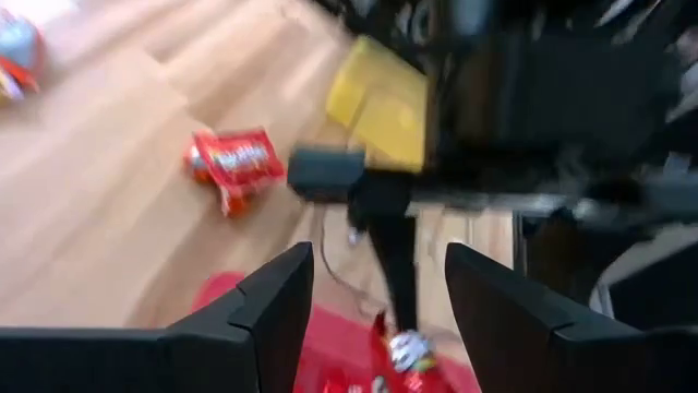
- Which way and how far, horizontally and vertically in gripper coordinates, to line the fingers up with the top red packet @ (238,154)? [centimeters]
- Left: 12.3 centimeters / down: 2.2 centimeters.
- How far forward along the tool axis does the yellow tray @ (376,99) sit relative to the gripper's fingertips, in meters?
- Approx. 0.385 meters.
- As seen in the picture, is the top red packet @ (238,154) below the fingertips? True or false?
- False.
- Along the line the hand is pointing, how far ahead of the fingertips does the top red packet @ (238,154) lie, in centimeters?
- Approx. 24.9 centimeters.
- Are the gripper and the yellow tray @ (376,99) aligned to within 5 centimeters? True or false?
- True.
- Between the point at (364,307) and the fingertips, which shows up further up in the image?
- The fingertips.
